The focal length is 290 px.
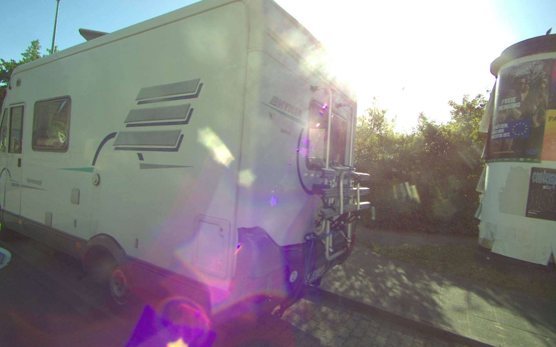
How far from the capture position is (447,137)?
10346mm

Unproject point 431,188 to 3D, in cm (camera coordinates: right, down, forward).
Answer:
(510, 24, 957)

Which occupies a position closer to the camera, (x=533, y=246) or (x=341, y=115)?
(x=341, y=115)

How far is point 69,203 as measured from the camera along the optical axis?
10.2ft

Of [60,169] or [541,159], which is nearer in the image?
[60,169]

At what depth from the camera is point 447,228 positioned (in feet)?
28.7

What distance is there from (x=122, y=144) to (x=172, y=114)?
707 millimetres

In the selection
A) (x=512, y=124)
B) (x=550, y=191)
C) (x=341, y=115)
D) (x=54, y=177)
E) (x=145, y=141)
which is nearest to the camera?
(x=145, y=141)

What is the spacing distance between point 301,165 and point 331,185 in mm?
298

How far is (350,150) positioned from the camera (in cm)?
277

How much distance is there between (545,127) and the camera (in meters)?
4.87

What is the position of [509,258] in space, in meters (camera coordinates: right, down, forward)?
(4.09, 1.33, 5.08)

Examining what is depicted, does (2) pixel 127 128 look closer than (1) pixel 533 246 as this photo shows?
Yes

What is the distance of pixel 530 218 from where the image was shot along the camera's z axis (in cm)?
493

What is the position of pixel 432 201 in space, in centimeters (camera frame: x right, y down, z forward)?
(466, 60, 871)

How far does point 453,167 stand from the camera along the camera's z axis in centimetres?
965

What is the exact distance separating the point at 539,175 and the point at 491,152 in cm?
90

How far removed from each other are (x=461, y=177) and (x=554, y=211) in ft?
15.9

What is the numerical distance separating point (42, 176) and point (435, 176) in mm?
10120

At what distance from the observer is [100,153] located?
2775 mm

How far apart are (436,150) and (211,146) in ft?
32.5

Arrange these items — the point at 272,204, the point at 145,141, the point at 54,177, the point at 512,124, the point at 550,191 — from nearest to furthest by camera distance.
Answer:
the point at 272,204, the point at 145,141, the point at 54,177, the point at 550,191, the point at 512,124

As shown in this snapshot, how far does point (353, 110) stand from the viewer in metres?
3.37
